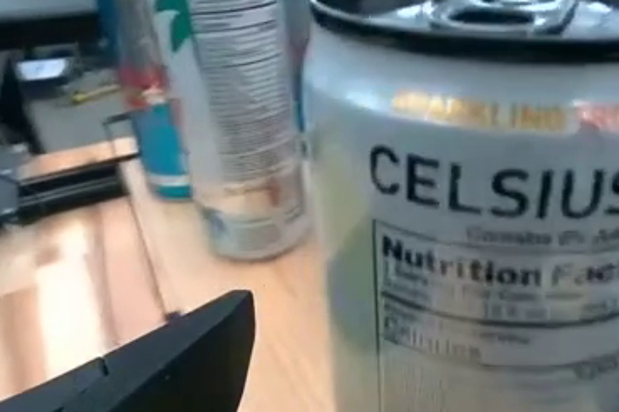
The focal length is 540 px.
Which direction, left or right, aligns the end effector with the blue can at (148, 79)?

left

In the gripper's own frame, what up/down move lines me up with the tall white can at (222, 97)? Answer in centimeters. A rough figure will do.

up: 2 centimeters

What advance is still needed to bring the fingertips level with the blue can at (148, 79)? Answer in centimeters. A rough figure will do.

20 centimeters

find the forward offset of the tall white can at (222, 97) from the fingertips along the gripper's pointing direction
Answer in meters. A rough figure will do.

0.14 meters

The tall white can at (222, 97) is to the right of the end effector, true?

no

